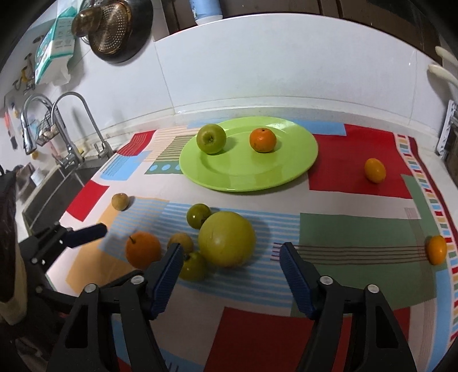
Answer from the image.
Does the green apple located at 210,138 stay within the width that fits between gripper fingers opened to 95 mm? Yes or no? yes
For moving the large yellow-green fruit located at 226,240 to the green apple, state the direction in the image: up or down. up
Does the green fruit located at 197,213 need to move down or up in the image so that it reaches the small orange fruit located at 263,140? up
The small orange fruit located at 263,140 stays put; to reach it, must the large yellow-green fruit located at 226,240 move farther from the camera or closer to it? farther
